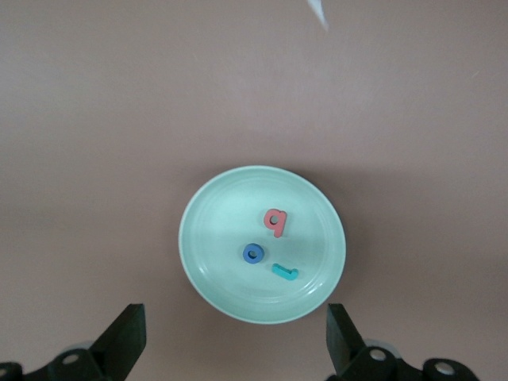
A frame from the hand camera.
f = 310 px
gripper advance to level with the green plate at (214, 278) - 0.225 m
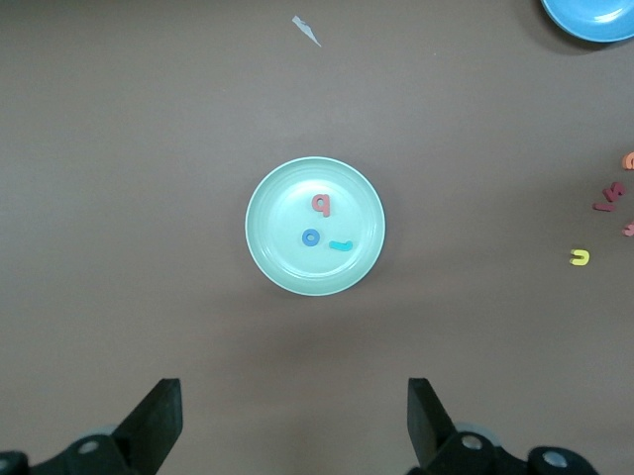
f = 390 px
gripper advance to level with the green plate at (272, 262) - 0.398 m
